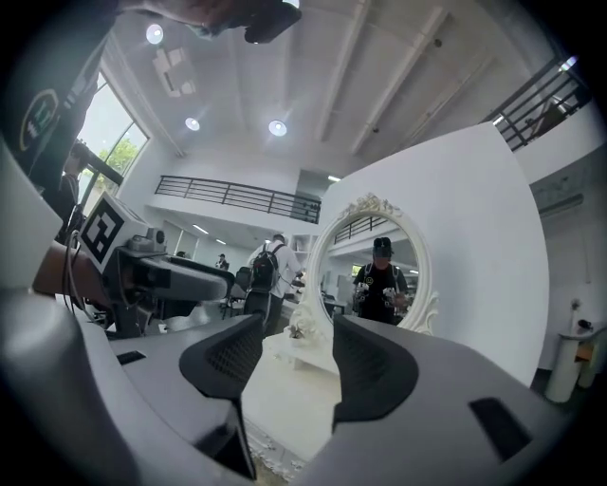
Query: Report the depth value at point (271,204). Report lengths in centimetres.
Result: approximately 421.1 cm
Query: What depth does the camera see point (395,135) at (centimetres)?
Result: approximately 360.1 cm
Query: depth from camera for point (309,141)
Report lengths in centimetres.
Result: approximately 478.1 cm
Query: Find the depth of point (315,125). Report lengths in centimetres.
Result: approximately 408.7 cm
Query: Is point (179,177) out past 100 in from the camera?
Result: yes
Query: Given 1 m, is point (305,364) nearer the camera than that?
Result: yes
